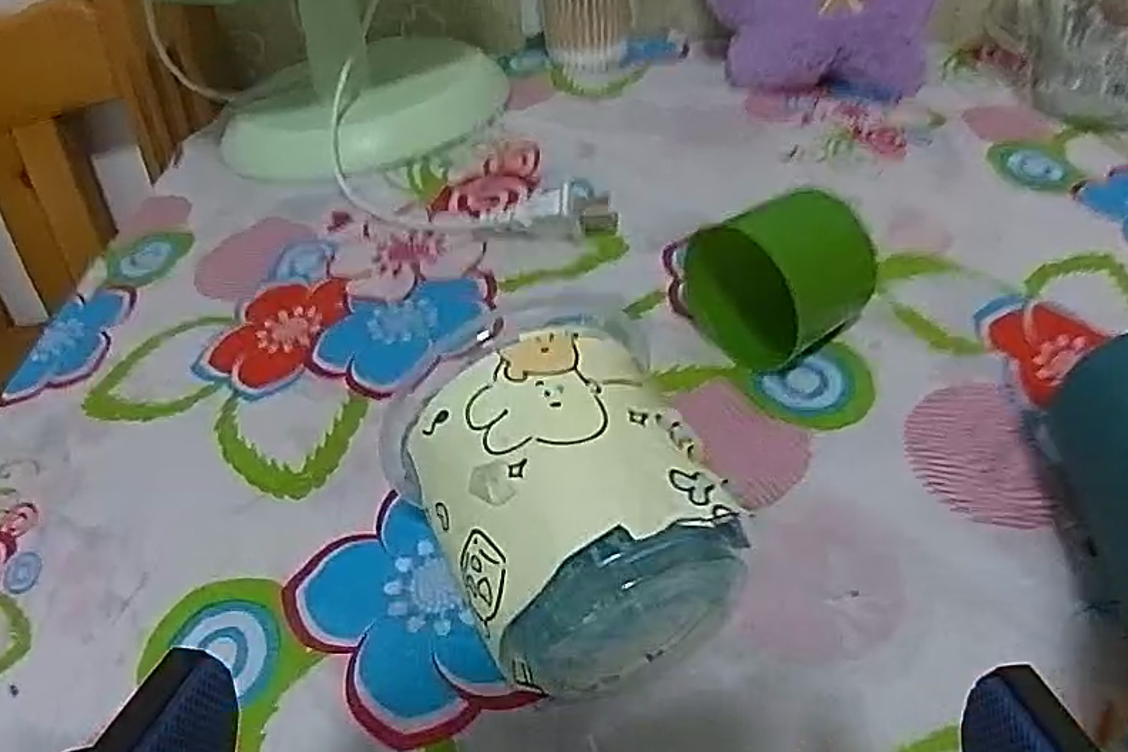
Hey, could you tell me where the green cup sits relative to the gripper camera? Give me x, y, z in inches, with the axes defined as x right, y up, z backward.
(2.5, 1.6, -10.4)

